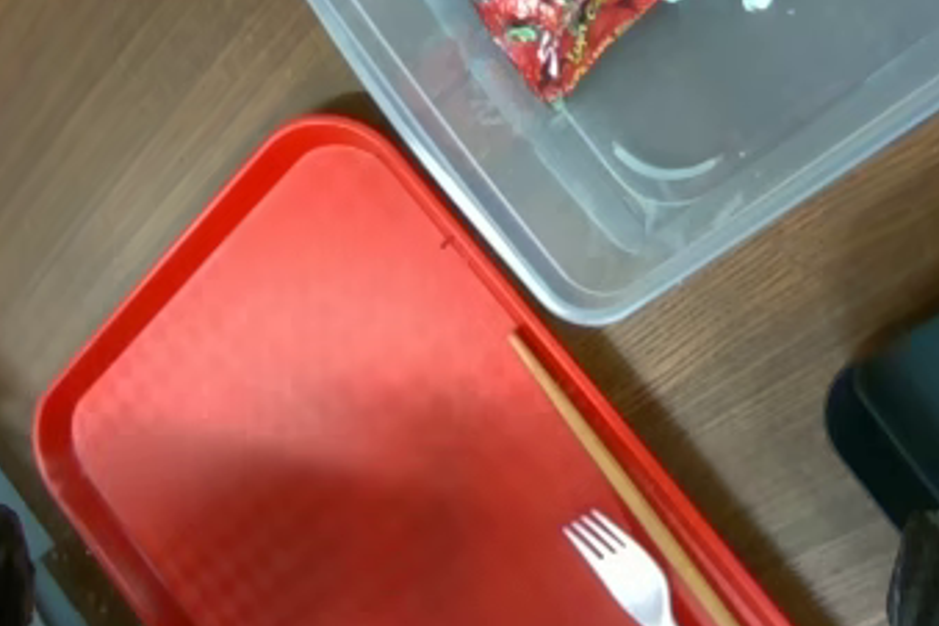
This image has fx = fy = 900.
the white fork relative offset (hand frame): right by 7.1 centimetres, down by 22.2 centimetres, forward by 21.2 centimetres
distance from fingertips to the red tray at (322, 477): 36.4 centimetres
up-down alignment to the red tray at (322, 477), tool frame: down by 22.6 centimetres
